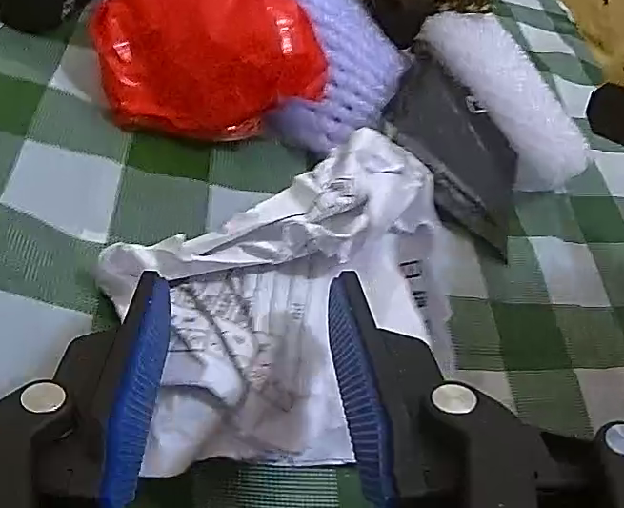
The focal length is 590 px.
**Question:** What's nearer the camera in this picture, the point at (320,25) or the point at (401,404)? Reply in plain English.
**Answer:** Of the point at (320,25) and the point at (401,404), the camera is closer to the point at (401,404).

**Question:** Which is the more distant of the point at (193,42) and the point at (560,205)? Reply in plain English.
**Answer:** Between the point at (193,42) and the point at (560,205), the one lying at greater depth is the point at (560,205).

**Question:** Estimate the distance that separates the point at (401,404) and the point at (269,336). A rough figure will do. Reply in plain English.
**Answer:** The 3D distance between the point at (401,404) and the point at (269,336) comes to 5 cm.

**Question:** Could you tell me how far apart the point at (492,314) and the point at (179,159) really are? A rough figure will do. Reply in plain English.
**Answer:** From the point at (492,314) to the point at (179,159) it is 11 cm.

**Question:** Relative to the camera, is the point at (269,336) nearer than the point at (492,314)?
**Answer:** yep

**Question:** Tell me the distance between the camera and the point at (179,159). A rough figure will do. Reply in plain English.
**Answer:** Relative to the camera, the point at (179,159) sits at a depth of 18 cm.

